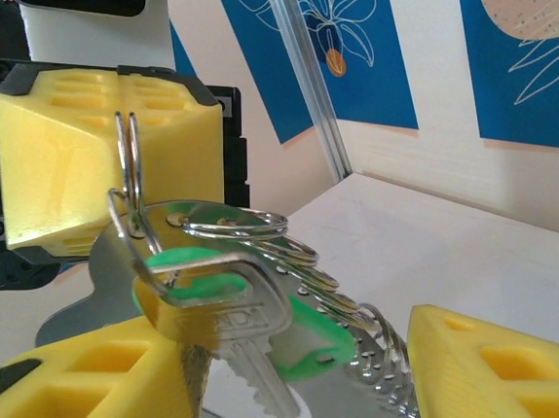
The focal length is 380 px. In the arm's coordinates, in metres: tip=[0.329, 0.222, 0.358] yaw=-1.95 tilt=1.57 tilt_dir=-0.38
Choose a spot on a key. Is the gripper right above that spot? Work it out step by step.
Key: at (226, 323)
Spot straight below the gripper: below the image
Gap right in the image ≈ -0.010 m
Gap up in the image ≈ -0.015 m, ignoring height (the point only appears above the landing spot because of the viewpoint)
Image right, in the arm's axes = (cos(yaw), sin(yaw)) = (cos(-1.95), sin(-1.95)) = (-0.370, -0.929)
Image up, in the arm's axes = (-sin(yaw), cos(yaw)) = (0.929, -0.370)
Move = gap right · image right + gap up · image up = -0.010 · (-0.370, -0.929) + (-0.015) · (0.929, -0.370) = (-0.010, 0.015) m
New position = tip + move = (0.329, 0.222) + (-0.010, 0.015) = (0.319, 0.237) m
Distance to move = √((-0.010)² + 0.015²) = 0.018 m
Lined up (within 0.02 m)? 0.018 < 0.02, so yes
